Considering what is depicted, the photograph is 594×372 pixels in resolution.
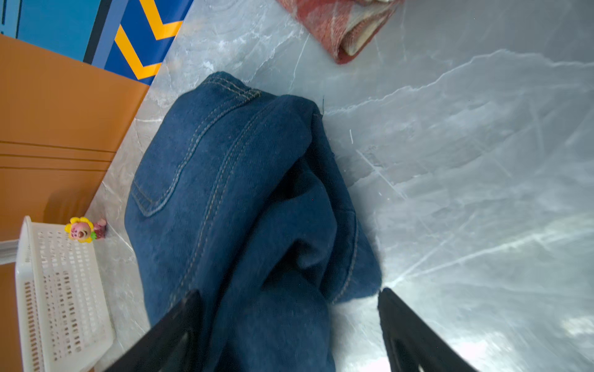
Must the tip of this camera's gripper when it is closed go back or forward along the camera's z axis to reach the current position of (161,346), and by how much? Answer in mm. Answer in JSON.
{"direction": "back", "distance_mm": 29}

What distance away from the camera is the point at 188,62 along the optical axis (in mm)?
306

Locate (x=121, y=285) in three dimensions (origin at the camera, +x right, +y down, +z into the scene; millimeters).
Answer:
(-352, 207, 437)

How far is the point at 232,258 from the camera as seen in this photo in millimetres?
100

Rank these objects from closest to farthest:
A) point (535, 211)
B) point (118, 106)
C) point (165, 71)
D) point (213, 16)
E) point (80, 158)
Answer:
1. point (535, 211)
2. point (213, 16)
3. point (165, 71)
4. point (118, 106)
5. point (80, 158)

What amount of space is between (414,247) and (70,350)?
604mm

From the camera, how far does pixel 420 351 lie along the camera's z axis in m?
0.065

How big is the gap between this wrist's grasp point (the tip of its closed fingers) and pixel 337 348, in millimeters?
133

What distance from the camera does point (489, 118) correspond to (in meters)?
0.130

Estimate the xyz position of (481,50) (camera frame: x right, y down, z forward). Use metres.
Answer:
(0.122, -0.076, 0.132)

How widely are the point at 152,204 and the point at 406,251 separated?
19.3cm

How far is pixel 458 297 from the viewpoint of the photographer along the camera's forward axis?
0.455ft

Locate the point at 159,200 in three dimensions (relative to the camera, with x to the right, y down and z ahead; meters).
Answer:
(-0.096, 0.014, 0.154)

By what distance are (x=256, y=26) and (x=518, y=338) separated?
1.061 ft

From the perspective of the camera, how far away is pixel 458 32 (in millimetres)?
138

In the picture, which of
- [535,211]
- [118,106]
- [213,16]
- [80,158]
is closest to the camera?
[535,211]

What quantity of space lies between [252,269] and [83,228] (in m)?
0.558

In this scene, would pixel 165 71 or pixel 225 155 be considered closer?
pixel 225 155

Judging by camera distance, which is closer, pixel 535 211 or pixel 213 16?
pixel 535 211

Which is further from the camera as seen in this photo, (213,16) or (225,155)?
(213,16)

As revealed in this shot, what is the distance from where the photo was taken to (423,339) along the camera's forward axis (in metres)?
0.065

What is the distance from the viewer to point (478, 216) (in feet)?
0.437

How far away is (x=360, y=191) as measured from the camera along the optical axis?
17.3 centimetres

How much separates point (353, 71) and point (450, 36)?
66 mm

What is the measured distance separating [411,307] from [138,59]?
1.640 feet

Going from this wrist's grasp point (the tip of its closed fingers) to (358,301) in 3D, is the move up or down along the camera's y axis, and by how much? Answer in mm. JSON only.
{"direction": "down", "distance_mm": 45}

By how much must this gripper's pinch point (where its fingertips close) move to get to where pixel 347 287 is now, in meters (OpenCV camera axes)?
(0.041, 0.019, 0.050)
